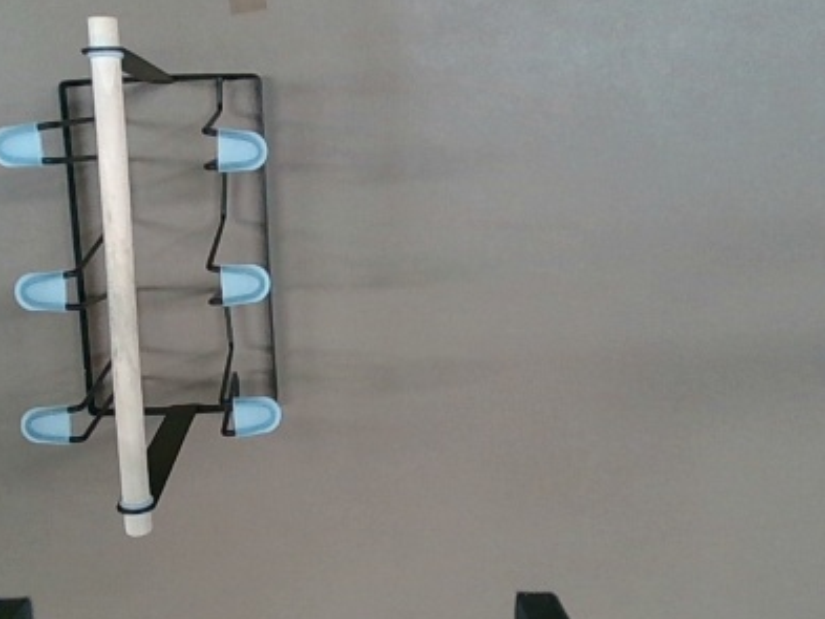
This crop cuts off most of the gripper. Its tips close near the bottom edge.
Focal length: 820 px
the black cup holder near <158, 284> lateral side relative to the gripper:
left
in-hand camera vertical offset from the gripper's centerline to the black cup holder near <158, 284> (mm; use signs: + is up):
40
the black cup holder near <158, 284> camera depth (mm):
561
